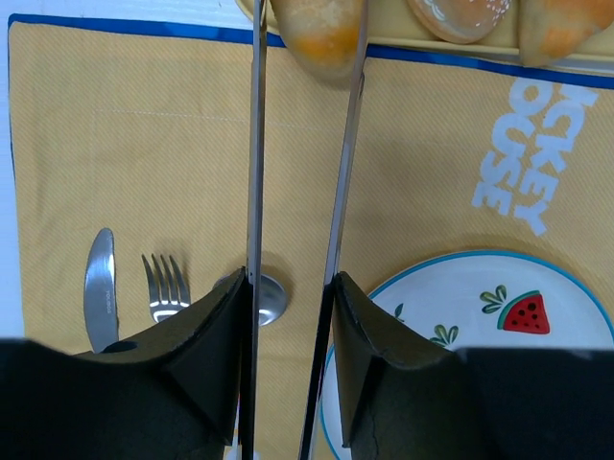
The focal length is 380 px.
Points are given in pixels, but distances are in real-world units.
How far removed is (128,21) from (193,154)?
0.083 metres

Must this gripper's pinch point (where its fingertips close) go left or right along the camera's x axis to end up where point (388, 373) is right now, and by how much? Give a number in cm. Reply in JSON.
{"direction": "right", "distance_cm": 1.7}

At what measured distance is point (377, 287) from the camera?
246 millimetres

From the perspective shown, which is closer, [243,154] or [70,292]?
[243,154]

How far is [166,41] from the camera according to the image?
0.217 meters

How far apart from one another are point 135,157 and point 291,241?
110mm

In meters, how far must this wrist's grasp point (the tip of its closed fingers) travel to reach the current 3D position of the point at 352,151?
0.110

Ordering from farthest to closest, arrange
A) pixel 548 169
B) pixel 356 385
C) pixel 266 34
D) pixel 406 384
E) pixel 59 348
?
pixel 59 348
pixel 548 169
pixel 266 34
pixel 356 385
pixel 406 384

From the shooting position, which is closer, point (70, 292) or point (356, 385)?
point (356, 385)

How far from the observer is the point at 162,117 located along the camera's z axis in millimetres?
227

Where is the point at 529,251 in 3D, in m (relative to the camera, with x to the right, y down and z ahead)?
(0.148, 0.013, 0.247)

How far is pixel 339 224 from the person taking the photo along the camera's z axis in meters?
0.241

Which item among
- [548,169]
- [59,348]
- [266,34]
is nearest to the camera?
[266,34]

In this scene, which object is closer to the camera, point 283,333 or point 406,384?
point 406,384

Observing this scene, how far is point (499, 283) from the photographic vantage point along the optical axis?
0.805 ft

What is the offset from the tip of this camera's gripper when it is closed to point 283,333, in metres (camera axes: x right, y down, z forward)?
(-0.009, 0.052, 0.111)

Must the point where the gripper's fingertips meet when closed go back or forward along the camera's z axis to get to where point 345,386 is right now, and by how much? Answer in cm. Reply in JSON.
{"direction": "back", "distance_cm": 5.5}

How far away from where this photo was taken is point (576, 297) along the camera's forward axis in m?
0.244

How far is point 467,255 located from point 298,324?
120mm

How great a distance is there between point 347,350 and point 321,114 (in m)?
0.168

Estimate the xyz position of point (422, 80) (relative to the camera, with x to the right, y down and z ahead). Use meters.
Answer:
(0.070, -0.091, 0.223)

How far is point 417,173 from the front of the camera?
236 millimetres

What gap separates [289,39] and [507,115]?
0.458ft

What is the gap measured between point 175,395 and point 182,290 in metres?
0.197

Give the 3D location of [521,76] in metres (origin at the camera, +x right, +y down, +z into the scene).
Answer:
(0.130, -0.094, 0.223)

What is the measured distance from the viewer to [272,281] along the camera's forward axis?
0.233 metres

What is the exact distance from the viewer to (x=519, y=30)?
204 mm
